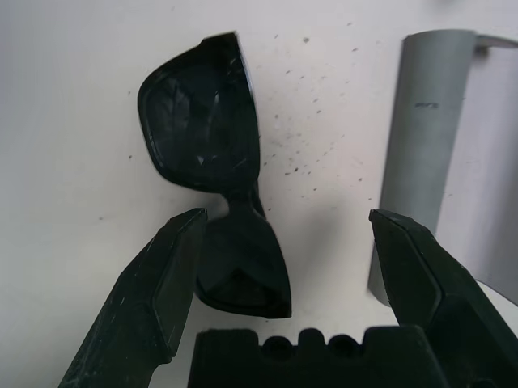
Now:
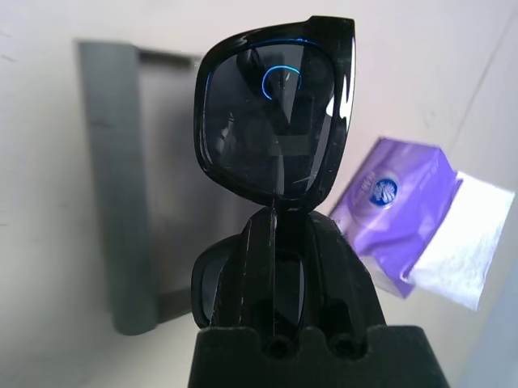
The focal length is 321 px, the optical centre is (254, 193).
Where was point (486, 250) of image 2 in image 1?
out of view
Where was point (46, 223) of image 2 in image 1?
[349, 187]
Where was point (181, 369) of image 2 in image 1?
hidden
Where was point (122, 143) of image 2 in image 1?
[442, 121]
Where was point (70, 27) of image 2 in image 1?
[408, 22]
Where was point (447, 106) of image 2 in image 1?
out of view
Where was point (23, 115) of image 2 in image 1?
[360, 95]
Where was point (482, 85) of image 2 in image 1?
out of view
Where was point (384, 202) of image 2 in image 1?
out of view
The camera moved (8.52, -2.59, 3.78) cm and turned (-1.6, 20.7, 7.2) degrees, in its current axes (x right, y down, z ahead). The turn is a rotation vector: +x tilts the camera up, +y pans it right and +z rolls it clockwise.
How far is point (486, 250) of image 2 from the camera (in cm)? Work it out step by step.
Same point in image 1: out of view, so can't triangulate
Estimated depth: about 25.7 cm
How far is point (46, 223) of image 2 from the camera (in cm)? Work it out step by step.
Same point in image 1: (349, 187)
Lens distortion: small
Corrected for the turn = (349, 187) rotated by (1.6, -20.7, -7.2) degrees = (229, 174)
Disparity in x = 229 - 46 = 183 px
Pixels from centre = 229 - 254 = -25 px
Depth = (focal length * move right - pixels from centre * move ahead) / disparity = (321 * 8.52 - (-25) * 3.78) / 183 = (2734.92 - (-94.5)) / 183 = 2829.42 / 183 = 15.5 cm
